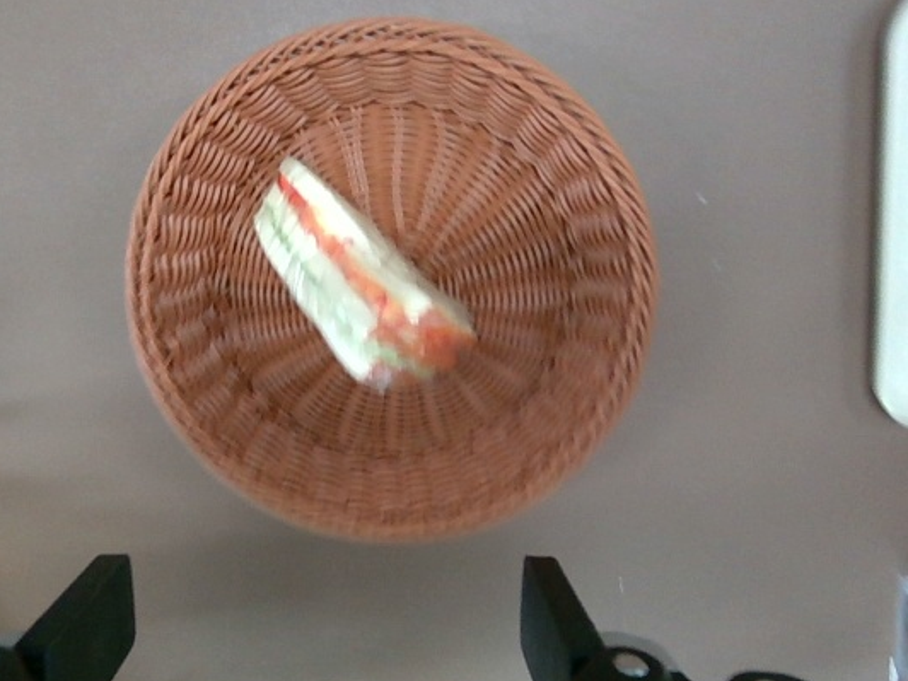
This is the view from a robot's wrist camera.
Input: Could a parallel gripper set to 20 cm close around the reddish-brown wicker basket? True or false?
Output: false
